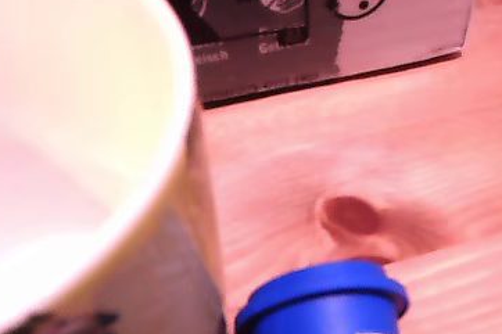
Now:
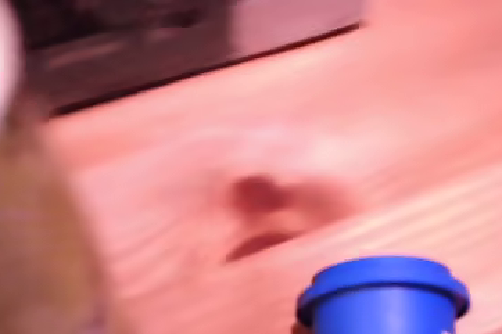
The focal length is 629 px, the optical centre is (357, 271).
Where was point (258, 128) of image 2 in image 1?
[354, 149]
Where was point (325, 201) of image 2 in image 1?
[420, 229]
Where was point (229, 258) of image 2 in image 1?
hidden
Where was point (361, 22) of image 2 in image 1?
[458, 52]
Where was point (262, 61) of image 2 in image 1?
[359, 83]
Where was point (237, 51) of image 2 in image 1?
[337, 71]
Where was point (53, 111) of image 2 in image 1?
hidden
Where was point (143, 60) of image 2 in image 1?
[247, 71]
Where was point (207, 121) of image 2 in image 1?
[303, 137]
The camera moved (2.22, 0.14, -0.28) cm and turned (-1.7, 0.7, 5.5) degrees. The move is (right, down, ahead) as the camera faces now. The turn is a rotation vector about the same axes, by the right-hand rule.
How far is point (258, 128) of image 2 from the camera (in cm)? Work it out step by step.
In image 1: (354, 149)
Lens distortion: small
With the camera's turn undone = (354, 149) rotated by (1.7, -0.7, -5.5) degrees = (334, 131)
Disparity in x = 334 − 258 = 76 px
Pixels from centre = 334 − 357 = -23 px
Depth = (focal length × move right − pixels from centre × move ahead) / disparity = (629 × 2.22 − (-23) × (-0.28)) / 76 = (1396.38 − 6.44) / 76 = 1389.94 / 76 = 18.3 cm
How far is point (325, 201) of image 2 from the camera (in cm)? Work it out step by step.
In image 1: (420, 229)
Lens distortion: small
With the camera's turn undone = (420, 229) rotated by (1.7, -0.7, -5.5) degrees = (407, 205)
Disparity in x = 407 − 325 = 82 px
Pixels from centre = 407 − 357 = 50 px
Depth = (focal length × move right − pixels from centre × move ahead) / disparity = (629 × 2.22 − 50 × (-0.28)) / 82 = (1396.38 − (-14)) / 82 = 1410.38 / 82 = 17.2 cm
